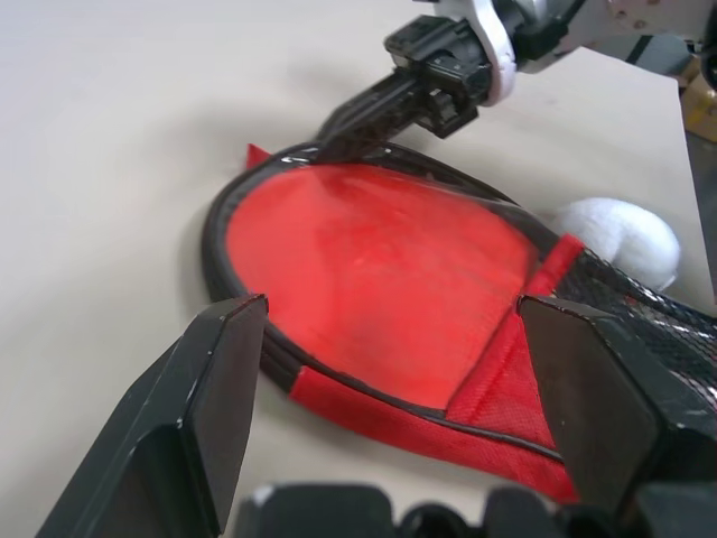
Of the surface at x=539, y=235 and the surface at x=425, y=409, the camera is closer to the surface at x=425, y=409.
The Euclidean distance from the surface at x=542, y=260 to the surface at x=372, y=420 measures 13.2 centimetres.
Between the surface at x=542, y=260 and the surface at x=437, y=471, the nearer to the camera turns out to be the surface at x=437, y=471.
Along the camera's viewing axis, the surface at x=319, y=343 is 17.5 centimetres out.
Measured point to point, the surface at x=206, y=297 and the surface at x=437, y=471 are 11.6 centimetres apart.
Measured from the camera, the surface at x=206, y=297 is 19.1 centimetres away.
